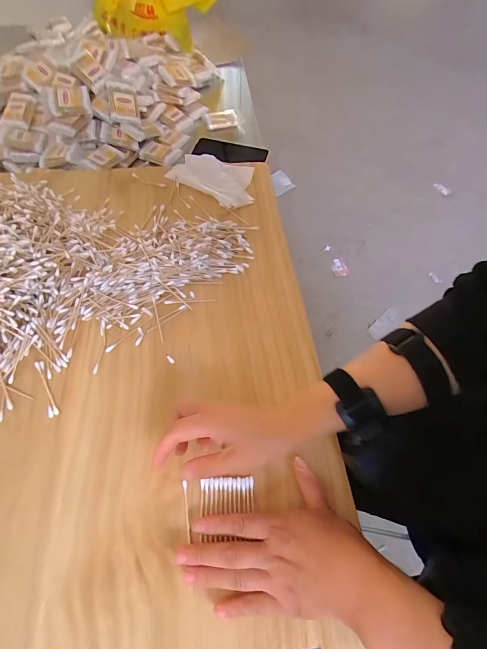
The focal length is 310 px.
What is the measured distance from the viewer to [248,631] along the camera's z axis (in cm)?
25.8

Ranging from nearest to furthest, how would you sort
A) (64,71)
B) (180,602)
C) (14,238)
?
(180,602) → (14,238) → (64,71)

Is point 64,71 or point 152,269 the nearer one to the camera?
point 152,269

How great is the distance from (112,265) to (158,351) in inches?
5.86

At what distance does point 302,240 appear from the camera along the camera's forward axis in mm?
1179

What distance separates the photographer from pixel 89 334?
1.291ft

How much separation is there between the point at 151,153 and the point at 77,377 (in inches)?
20.80

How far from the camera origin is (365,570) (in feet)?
0.743

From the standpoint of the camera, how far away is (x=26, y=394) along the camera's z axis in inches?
13.84

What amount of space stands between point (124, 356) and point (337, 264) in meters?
0.967

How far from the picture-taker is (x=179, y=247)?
462 mm

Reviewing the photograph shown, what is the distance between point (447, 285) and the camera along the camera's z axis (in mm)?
1197

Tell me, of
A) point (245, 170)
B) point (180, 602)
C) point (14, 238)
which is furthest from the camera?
point (245, 170)

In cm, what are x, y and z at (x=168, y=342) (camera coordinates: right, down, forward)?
(-9.6, 2.3, 39.3)

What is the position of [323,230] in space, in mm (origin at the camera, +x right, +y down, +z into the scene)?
(312, -364, 1196)

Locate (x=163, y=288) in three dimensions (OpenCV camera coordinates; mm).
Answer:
(-111, -50, 426)

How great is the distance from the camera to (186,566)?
0.266 meters

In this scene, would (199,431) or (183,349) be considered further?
(183,349)

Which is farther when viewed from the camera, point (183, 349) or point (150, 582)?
point (183, 349)

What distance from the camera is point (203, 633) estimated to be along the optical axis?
0.842ft

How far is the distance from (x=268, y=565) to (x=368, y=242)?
1.245 meters

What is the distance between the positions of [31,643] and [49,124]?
2.645ft

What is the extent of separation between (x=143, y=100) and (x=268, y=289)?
1.895 feet
